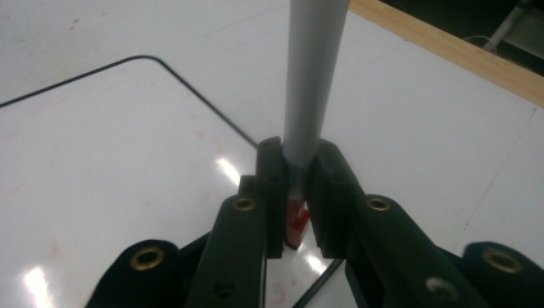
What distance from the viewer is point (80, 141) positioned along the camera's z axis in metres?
0.16

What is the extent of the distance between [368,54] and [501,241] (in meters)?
0.17

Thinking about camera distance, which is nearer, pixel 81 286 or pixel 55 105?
pixel 81 286

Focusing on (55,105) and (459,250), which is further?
(55,105)

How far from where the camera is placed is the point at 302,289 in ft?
0.41

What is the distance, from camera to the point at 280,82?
0.21 metres

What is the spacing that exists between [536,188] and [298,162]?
0.598 ft

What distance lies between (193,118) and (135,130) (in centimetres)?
3.5

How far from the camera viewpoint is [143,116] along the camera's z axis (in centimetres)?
17.8

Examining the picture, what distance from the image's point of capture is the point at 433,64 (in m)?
0.25

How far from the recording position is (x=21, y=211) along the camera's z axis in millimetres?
133

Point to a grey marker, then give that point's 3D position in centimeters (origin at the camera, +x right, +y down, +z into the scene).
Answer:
[314, 77], at (1.0, -1.7, 6.4)

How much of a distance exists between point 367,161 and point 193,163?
0.11 m

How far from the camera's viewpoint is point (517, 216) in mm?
161

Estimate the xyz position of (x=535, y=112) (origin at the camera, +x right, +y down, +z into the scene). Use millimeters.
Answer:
(210, -33, 221)

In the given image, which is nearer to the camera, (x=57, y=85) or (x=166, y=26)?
(x=57, y=85)

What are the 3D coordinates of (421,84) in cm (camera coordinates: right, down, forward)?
(12.4, -5.8, 23.0)

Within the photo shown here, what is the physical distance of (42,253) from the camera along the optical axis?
0.404 feet
